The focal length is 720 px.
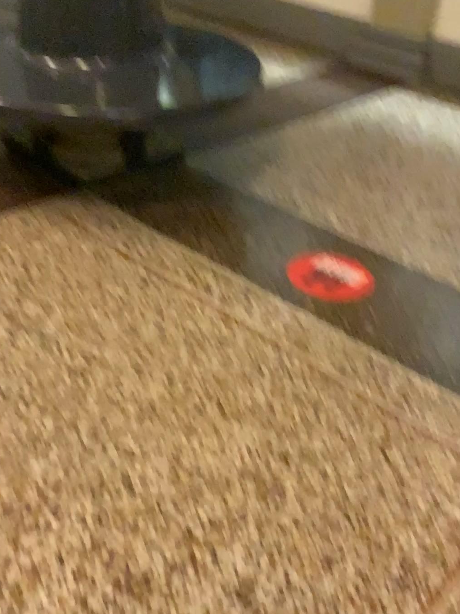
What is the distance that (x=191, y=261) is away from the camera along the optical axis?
99.2 inches

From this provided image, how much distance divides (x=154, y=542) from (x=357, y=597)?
1.42ft

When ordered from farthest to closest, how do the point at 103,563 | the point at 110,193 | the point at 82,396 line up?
the point at 110,193, the point at 82,396, the point at 103,563

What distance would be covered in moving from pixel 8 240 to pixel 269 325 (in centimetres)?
99

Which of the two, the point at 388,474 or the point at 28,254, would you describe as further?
the point at 28,254

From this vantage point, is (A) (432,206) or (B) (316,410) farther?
(A) (432,206)

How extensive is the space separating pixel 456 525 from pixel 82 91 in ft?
6.09

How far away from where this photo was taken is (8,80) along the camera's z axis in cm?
256

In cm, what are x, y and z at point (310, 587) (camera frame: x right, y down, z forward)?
(16, 57, 145)

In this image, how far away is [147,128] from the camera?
2545 millimetres

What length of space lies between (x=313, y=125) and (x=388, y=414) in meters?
2.27

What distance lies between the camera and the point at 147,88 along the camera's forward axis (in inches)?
103

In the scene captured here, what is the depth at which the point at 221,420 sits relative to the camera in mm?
1845

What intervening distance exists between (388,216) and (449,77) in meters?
1.91

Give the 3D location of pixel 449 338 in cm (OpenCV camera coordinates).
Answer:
(68, 10, 223)

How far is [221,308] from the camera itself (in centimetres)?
229

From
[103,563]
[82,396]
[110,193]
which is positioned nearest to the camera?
[103,563]

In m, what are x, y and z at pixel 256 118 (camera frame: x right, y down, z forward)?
(0.14, -0.98, 3.81)

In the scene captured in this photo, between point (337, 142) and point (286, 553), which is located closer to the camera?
point (286, 553)

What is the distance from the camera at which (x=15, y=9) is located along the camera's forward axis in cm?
345

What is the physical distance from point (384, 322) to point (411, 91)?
2614 mm

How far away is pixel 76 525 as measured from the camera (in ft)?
5.01

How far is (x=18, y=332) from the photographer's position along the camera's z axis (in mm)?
2090
